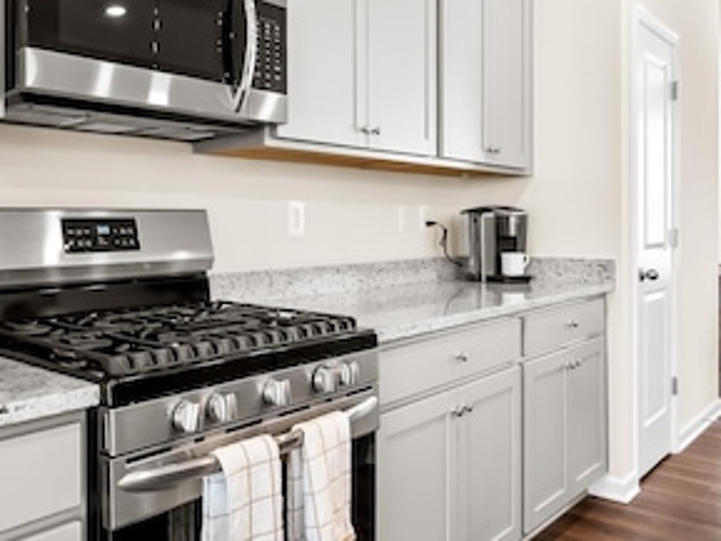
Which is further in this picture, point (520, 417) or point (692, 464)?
point (692, 464)

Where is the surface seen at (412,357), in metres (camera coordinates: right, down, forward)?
(0.13, 0.24, 2.03)

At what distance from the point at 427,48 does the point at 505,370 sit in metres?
1.19

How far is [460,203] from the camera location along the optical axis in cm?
361

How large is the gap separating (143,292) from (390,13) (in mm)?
1313

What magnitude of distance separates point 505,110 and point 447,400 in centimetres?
158

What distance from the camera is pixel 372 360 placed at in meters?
1.79

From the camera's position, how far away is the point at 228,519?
1.34 meters

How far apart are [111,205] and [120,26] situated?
550 millimetres

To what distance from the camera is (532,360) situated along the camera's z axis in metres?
2.72

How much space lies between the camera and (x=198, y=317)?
1.76 m

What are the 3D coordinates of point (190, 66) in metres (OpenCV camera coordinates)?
(-0.42, -0.50, 1.78)

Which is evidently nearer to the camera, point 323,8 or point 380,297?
point 323,8

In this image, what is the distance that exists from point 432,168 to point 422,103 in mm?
392

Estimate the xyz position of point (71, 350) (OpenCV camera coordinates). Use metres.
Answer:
(-0.53, 0.15, 1.29)

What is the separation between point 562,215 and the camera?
3481mm

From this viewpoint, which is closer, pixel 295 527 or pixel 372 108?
pixel 295 527

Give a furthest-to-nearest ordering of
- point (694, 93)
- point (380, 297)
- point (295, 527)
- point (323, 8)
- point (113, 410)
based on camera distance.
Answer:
point (694, 93)
point (380, 297)
point (323, 8)
point (295, 527)
point (113, 410)

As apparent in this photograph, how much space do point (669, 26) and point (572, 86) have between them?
0.88 m

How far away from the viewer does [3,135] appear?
1.74m

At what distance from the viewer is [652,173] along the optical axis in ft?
12.0

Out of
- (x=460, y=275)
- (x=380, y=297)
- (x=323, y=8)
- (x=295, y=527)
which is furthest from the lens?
(x=460, y=275)

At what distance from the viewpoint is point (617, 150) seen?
3322 millimetres
